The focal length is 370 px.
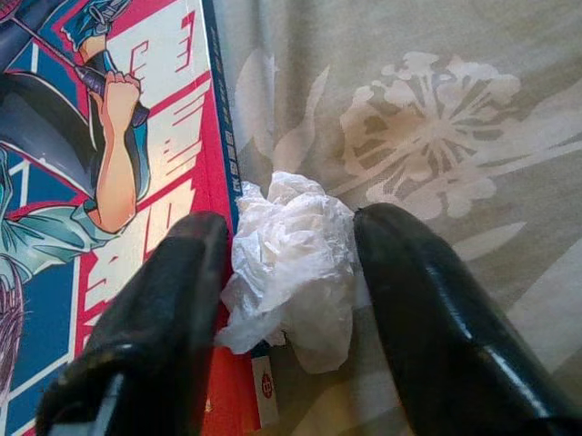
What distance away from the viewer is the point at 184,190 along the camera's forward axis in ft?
0.381

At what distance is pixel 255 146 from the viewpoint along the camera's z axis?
0.125 metres

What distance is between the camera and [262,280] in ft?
0.305

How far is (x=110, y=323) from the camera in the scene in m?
0.062

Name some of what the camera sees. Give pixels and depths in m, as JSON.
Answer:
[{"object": "crumpled white wad", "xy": [288, 259], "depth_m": 0.094}]

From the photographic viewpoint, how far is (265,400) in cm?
9.0

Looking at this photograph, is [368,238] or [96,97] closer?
[368,238]

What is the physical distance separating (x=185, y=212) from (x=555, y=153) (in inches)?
4.31

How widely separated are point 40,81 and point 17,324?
3.71 inches

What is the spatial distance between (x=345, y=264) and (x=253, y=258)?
0.025 meters

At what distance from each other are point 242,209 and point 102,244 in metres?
0.046

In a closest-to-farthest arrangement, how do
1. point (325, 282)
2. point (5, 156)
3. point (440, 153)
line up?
1. point (325, 282)
2. point (440, 153)
3. point (5, 156)

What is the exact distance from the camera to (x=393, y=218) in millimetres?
96

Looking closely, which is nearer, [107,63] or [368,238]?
[368,238]

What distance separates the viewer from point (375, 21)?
5.34 inches

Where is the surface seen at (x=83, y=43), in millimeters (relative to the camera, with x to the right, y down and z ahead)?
(-85, -71, 149)

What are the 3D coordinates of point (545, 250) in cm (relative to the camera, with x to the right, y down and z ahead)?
(6.7, 0.9, 9.7)

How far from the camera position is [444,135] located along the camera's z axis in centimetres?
11.4
